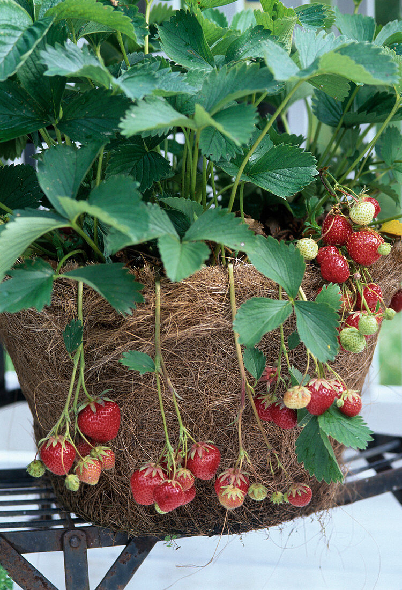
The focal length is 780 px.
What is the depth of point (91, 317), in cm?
60.3
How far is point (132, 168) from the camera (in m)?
0.625
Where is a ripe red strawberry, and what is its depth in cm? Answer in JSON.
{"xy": [99, 420], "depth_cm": 59.3}
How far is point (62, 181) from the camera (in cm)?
54.1
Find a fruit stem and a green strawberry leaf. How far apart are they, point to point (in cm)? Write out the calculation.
Fruit stem: at (240, 359), depth ≈ 59.7 cm
Green strawberry leaf: at (111, 284), depth ≈ 54.2 cm
Gap in the image plane ≈ 10.8 cm
Depth gap = 59.7 - 54.2 = 5.5 cm
Straight-line distance = sqrt(gap in the image plane^2 + depth gap^2) = sqrt(10.8^2 + 5.5^2) = 12.1 cm
